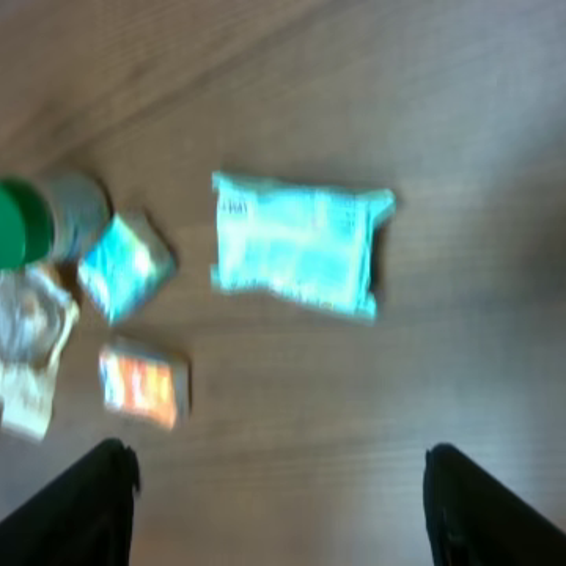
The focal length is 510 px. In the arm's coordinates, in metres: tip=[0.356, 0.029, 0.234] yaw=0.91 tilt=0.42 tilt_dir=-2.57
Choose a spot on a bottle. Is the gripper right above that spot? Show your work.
Bottle: pixel (35, 220)
Where the gripper would land: (448, 234)
Gap right in the image ≈ -0.261 m
Gap up in the image ≈ 0.000 m
Image right, in the arm's axes = (cos(yaw), sin(yaw)) = (cos(0.91), sin(0.91)) = (0.614, 0.790)
Image up, in the arm's axes = (-sin(yaw), cos(yaw)) = (-0.790, 0.614)
Move = gap right * image right + gap up * image up = -0.261 * (0.614, 0.790) + 0.000 * (-0.790, 0.614) = (-0.160, -0.206) m
New position = tip + move = (0.356, 0.029) + (-0.160, -0.206) = (0.196, -0.177) m
Length of the move = sqrt((-0.160)^2 + (-0.206)^2) = 0.261 m
Lined up (within 0.02 m)? 0.261 >= 0.02, so no
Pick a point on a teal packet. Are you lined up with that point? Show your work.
Teal packet: pixel (297, 228)
Where the gripper would land: (448, 234)
Gap right in the image ≈ -0.090 m
Gap up in the image ≈ 0.000 m
Image right, in the arm's axes = (cos(yaw), sin(yaw)) = (cos(0.91), sin(0.91)) = (0.614, 0.790)
Image up, in the arm's axes = (-sin(yaw), cos(yaw)) = (-0.790, 0.614)
Move = gap right * image right + gap up * image up = -0.090 * (0.614, 0.790) + 0.000 * (-0.790, 0.614) = (-0.055, -0.071) m
New position = tip + move = (0.356, 0.029) + (-0.055, -0.071) = (0.301, -0.042) m
Length of the move = sqrt((-0.055)^2 + (-0.071)^2) = 0.090 m
Lined up (within 0.02 m)? 0.090 >= 0.02, so no
